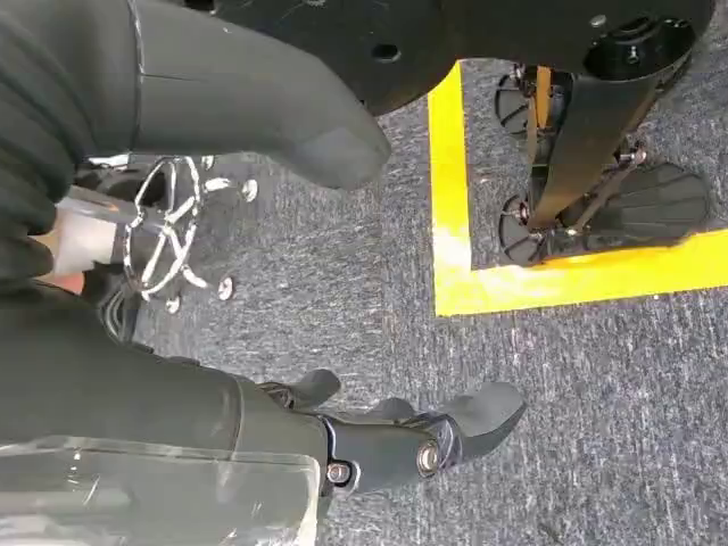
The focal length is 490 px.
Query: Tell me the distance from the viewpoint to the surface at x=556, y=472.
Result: The depth is 0.585 m.
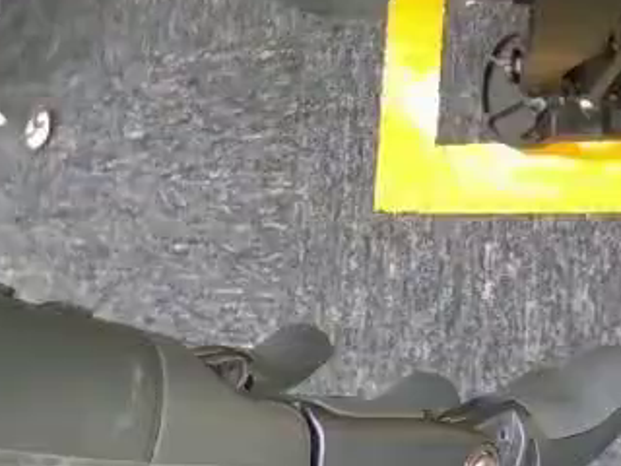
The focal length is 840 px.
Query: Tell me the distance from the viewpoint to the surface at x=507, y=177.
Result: The depth is 0.707 m.
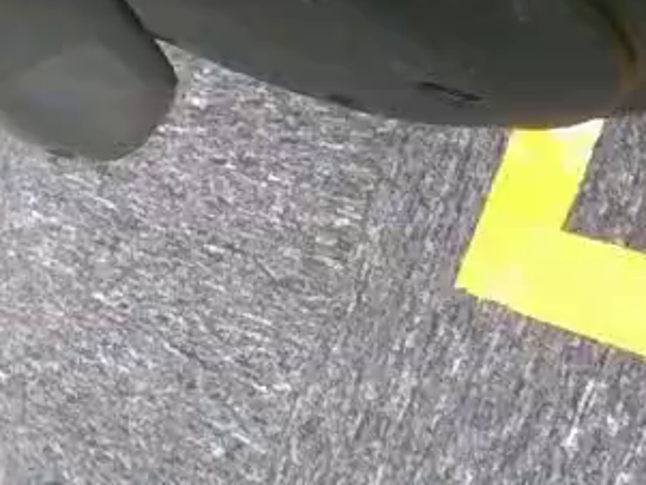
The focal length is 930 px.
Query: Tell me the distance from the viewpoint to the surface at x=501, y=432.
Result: The depth is 0.662 m.
